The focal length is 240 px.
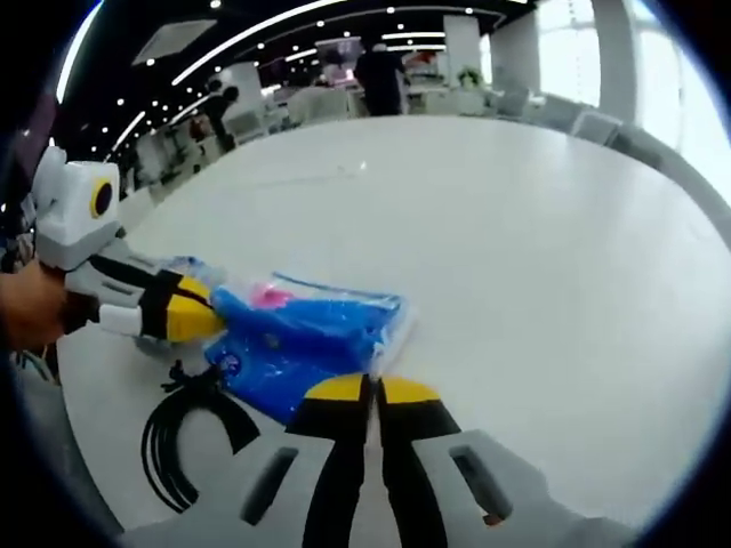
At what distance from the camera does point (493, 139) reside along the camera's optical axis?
0.469m

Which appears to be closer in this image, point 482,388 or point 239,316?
point 482,388

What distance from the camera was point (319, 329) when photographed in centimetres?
13.2

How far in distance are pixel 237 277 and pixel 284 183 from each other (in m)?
0.234

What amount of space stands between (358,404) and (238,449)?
98mm

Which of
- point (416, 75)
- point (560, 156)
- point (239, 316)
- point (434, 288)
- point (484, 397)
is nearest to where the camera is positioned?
point (484, 397)

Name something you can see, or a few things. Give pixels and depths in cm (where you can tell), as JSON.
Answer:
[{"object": "black cable", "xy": [183, 440]}, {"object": "white bench", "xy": [548, 251], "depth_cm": 18.6}]

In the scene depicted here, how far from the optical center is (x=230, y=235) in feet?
0.947

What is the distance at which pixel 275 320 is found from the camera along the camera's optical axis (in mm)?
137

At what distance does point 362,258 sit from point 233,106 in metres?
2.971

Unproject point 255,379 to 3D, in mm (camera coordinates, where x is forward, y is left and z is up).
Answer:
(130, 73, -70)

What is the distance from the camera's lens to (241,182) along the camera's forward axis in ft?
1.519

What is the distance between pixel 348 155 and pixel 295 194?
16.9cm

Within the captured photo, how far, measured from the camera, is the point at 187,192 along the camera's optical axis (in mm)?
558

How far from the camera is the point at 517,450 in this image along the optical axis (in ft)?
0.279

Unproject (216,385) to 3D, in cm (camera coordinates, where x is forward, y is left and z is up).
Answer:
(13.3, 10.9, -8.2)

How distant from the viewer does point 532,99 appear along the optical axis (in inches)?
59.89

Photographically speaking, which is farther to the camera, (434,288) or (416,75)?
(416,75)
